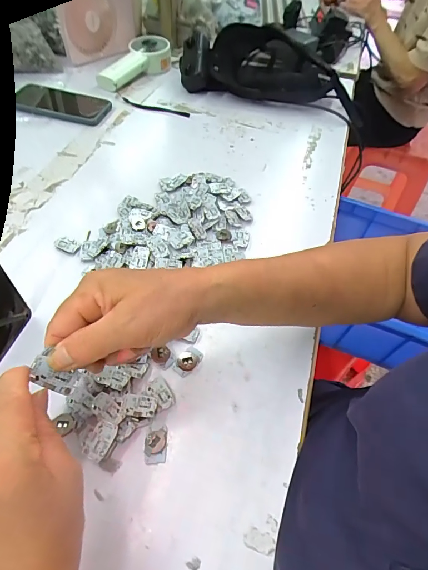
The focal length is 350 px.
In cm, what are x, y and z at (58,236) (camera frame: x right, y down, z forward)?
(-19.1, -6.0, 42.8)

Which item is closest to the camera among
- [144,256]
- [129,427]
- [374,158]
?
[129,427]

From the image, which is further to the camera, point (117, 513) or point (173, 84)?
point (173, 84)

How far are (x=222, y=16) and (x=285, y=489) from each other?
939 mm

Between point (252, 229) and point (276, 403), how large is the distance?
222 millimetres

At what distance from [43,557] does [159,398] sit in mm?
157

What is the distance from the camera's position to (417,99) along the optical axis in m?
1.024

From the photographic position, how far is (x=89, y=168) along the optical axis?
0.511 m

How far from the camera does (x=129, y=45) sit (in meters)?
0.696

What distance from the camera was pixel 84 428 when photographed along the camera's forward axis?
0.972ft

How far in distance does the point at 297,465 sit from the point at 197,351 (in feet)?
0.435

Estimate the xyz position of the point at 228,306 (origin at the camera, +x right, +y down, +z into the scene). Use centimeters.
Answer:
(1.1, 1.6, 26.1)

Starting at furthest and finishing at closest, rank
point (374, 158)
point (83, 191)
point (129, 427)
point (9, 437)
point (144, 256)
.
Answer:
point (374, 158) > point (83, 191) > point (144, 256) > point (129, 427) > point (9, 437)

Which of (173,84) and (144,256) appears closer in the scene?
(144,256)

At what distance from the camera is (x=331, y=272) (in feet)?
0.940

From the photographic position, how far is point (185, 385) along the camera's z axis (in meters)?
0.324

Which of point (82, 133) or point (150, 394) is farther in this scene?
point (82, 133)

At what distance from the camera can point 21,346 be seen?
1.137 ft

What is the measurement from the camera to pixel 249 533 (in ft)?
0.857

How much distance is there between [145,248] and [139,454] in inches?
8.28

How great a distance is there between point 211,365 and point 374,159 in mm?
1137

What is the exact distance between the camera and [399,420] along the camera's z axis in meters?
0.202

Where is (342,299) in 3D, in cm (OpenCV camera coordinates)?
(10.9, 1.2, 29.7)
